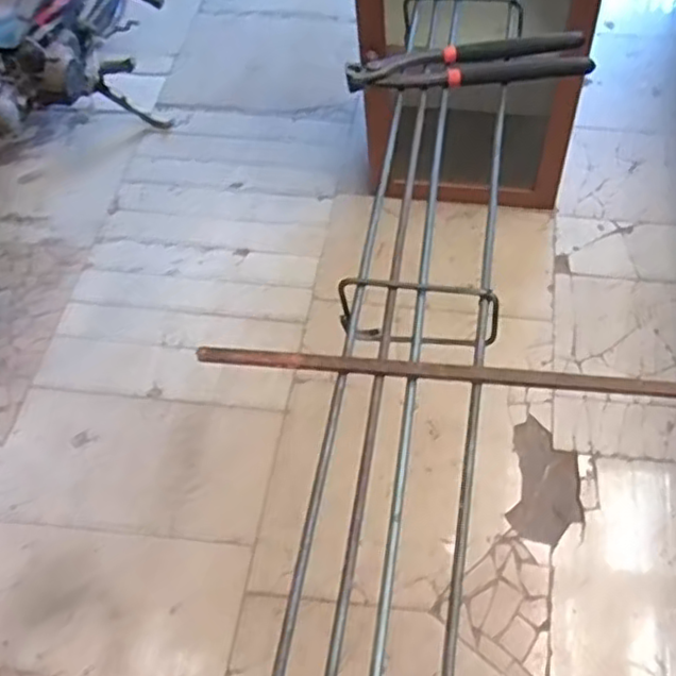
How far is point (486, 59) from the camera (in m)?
0.626
